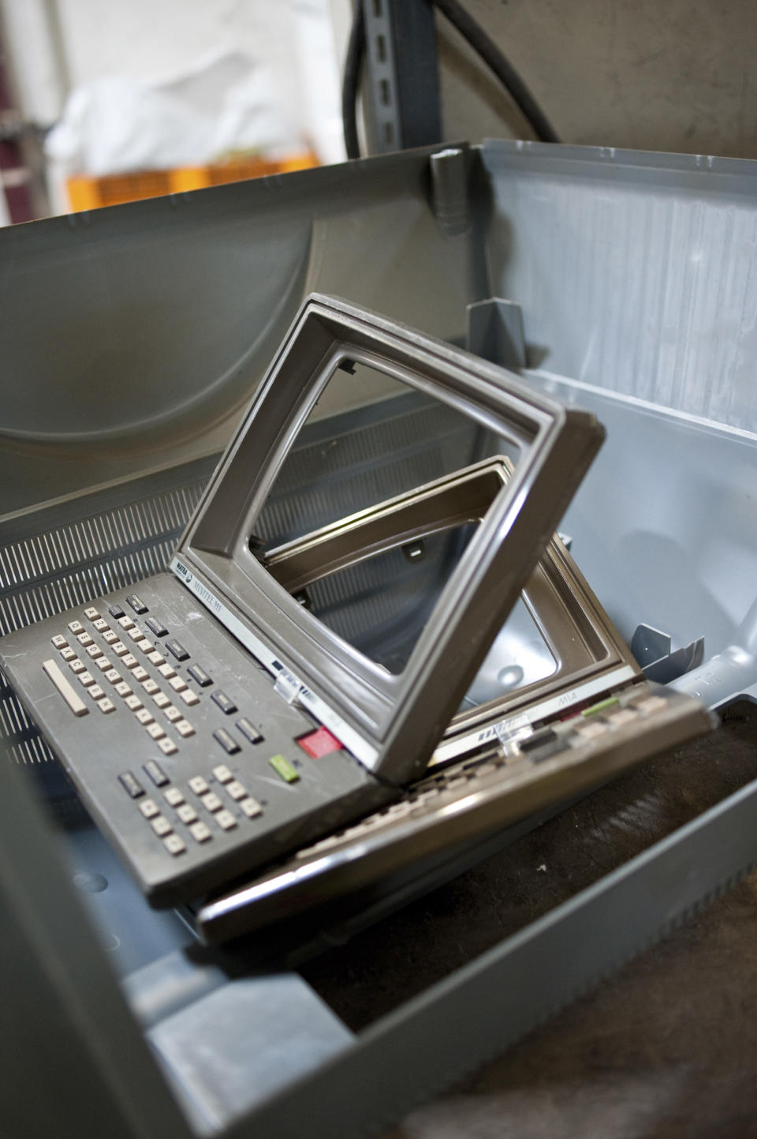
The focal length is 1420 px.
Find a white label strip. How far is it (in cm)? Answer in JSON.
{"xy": [279, 670], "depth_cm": 76.6}
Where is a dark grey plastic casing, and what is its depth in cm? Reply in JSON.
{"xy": [472, 584], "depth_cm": 68.1}
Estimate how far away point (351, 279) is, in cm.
99.9
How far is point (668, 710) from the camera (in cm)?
69.2
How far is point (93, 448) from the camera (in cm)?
91.3
